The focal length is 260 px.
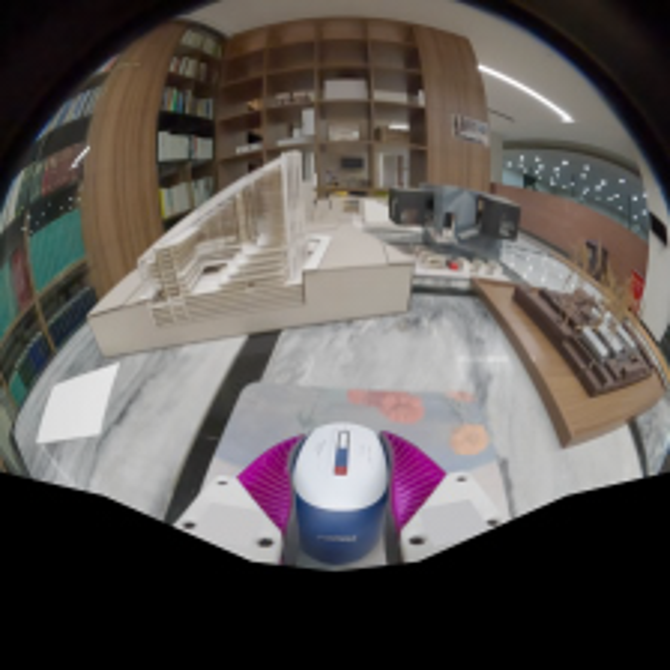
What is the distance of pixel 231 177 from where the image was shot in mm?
2603

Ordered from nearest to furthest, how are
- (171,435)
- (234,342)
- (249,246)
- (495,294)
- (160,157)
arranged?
(171,435) → (234,342) → (249,246) → (495,294) → (160,157)

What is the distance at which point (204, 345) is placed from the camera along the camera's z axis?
354mm

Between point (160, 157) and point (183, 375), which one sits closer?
point (183, 375)

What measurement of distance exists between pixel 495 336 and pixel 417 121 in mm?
3018

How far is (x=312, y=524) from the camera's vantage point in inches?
4.16

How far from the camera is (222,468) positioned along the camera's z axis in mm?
193

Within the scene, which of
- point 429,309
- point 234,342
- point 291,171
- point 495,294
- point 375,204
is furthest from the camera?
point 375,204

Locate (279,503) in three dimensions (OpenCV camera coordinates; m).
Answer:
(-0.022, 0.067, 0.086)

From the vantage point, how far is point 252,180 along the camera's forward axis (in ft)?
0.959

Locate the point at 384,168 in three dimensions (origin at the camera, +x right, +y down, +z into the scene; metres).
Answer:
(1.119, -3.795, 5.063)

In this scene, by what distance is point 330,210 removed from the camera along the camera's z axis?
1418 millimetres

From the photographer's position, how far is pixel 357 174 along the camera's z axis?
6.151 m

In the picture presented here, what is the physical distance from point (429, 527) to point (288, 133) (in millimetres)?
3872

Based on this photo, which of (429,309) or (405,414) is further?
(429,309)

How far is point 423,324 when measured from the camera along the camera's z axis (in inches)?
15.42

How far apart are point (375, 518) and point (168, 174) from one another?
2.817 meters

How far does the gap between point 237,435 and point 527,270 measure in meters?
0.914

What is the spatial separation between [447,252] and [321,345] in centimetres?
43.0

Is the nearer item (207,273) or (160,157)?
(207,273)

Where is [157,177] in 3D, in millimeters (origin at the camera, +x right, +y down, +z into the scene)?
(-1343, -1178, 1327)

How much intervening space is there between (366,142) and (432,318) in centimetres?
257.1

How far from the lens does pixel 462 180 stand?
85.00 inches
